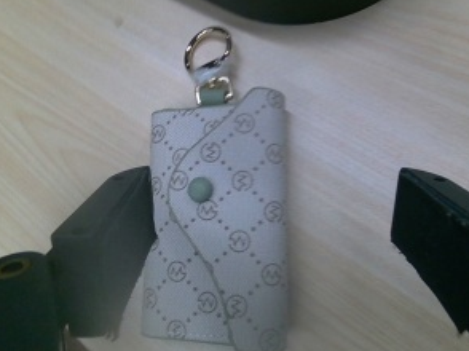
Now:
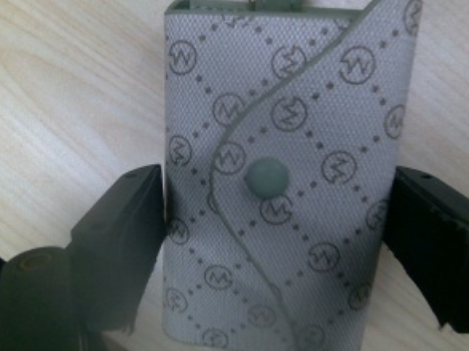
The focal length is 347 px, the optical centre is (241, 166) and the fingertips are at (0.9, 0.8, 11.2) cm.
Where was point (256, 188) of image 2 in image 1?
[194, 197]
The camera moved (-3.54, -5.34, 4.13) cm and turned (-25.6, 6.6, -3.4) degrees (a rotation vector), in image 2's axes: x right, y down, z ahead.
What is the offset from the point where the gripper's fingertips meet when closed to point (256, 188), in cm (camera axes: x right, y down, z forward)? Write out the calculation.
In image 1: (194, 197)
Lens distortion: small
With the camera's turn undone = (194, 197) rotated by (25.6, -6.6, 3.4) degrees = (150, 30)
Disparity in y = 30 - 188 = -158 px
Pixels from centre = 30 - 166 = -136 px
Depth = (focal length * move down - pixels from centre * move ahead) / disparity = (347 * (-5.34) - (-136) * 4.13) / (-158) = (-1852.98 - (-561.68)) / (-158) = -1291.3 / (-158) = 8.2 cm
Right of the camera = (x - centre x) * depth / focal length = (256 - 241) * 8.2 / 347 = 0.4 cm
Down from the camera = (y - centre y) * depth / focal length = (188 - 166) * 8.2 / 347 = 0.5 cm
From the fingertips = (right, down, depth) - fingertips = (0.4, 0.5, 8.2) - (0.9, 0.8, 11.2) = (-0.5, -0.3, -3.0) cm
Between the fingers? maybe
